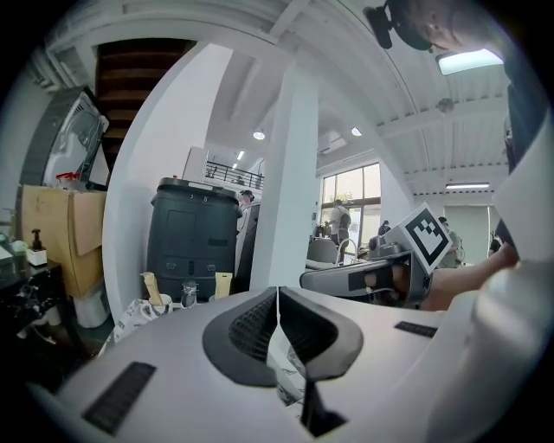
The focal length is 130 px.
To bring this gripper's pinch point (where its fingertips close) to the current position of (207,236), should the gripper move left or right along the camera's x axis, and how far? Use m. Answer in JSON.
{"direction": "left", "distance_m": 0.408}

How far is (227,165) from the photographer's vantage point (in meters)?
5.773

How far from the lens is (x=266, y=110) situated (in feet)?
13.144

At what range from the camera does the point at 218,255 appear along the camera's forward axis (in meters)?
0.748

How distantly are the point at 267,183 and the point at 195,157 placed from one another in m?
1.692

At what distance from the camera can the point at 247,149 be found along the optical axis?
529.3 cm

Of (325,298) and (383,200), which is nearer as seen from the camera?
(325,298)

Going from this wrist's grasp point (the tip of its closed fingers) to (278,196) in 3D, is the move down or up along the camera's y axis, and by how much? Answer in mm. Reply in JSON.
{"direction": "up", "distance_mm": 171}

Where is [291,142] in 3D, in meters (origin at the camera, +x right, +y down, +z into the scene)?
(0.077, -0.408, 0.598)

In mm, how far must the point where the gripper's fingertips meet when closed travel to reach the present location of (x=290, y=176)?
560

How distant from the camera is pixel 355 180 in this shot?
17.981ft

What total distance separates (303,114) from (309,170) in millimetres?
371

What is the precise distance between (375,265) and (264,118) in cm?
597.0

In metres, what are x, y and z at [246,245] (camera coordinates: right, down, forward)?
(-0.278, 0.210, 1.193)

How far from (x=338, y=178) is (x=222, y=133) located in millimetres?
5963

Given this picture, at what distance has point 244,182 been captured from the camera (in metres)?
6.007

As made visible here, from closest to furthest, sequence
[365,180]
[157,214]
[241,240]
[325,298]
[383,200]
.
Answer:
[325,298] < [157,214] < [241,240] < [383,200] < [365,180]

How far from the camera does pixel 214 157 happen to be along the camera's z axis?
17.474 ft

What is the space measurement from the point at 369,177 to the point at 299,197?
604.1 centimetres

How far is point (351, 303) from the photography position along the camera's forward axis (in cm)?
6.8

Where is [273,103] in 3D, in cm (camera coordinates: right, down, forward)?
(-10.4, -424.1, 367.9)

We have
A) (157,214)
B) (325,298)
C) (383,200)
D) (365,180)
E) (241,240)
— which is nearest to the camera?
(325,298)

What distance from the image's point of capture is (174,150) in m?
1.030

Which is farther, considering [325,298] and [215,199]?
[215,199]

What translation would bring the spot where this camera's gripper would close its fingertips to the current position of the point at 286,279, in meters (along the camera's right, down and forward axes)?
(0.044, 0.220, 0.484)

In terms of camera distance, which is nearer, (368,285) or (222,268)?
(368,285)

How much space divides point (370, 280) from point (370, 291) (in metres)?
0.012
